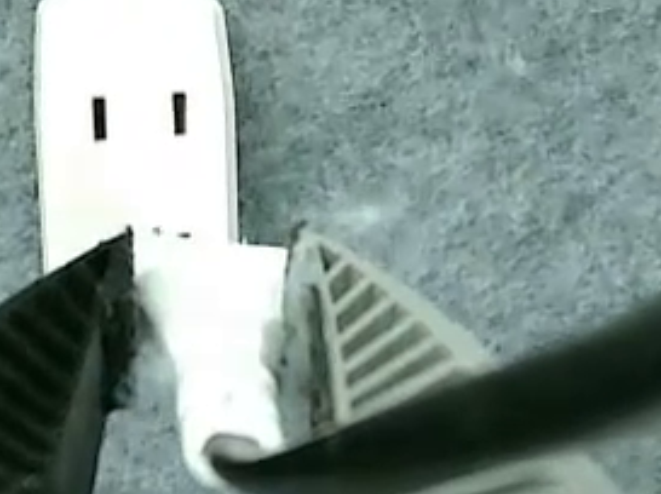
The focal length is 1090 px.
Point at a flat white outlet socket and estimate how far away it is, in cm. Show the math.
Pixel: (136, 115)
Opposite edges: (33, 108), (234, 97)
Apparent size = √((234 − 33)² + (108 − 97)²) = 201 px
Actual size ≈ 3.0 cm
Distance from the camera = focal length × actual size ÷ apparent size = 1090 × 3.0 ÷ 201 = 16.3 cm
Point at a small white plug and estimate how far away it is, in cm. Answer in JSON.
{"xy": [214, 366], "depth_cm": 11.8}
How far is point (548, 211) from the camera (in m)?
0.197
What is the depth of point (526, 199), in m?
0.196
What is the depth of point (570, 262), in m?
0.198
